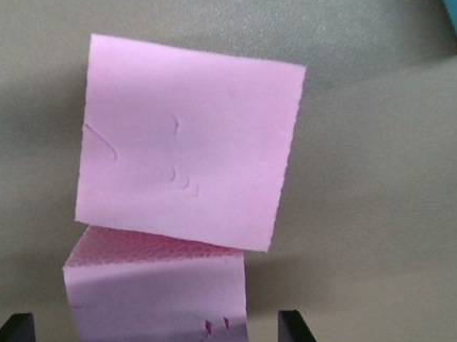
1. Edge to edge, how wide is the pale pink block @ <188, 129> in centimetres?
5.9 cm.
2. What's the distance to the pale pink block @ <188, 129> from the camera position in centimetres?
11.9 cm.
